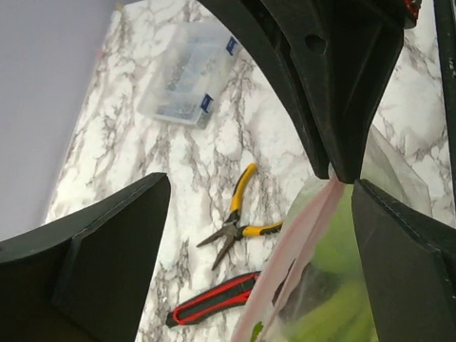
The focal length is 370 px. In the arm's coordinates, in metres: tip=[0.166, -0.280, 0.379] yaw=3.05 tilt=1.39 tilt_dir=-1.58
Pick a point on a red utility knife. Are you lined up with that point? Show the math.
Red utility knife: at (231, 294)
Spot straight below the gripper: (302, 225)
Offset right in the image ≈ -0.193 m
Offset up in the image ≈ 0.003 m
Image right, in the arm's axes = (cos(yaw), sin(yaw)) = (cos(3.05), sin(3.05)) = (-0.996, 0.091)
Image up, in the arm's axes = (-sin(yaw), cos(yaw)) = (-0.091, -0.996)
Move = offset right × image right + offset up × image up = -0.193 × (-0.996, 0.091) + 0.003 × (-0.091, -0.996) = (0.192, -0.021) m
Target = tip + move = (0.166, -0.280) + (0.192, -0.021) = (0.358, -0.301) m
Length of the move = √(0.192² + (-0.021)²) = 0.193 m
Lined up (within 0.02 m)? 0.193 ≥ 0.02, so no
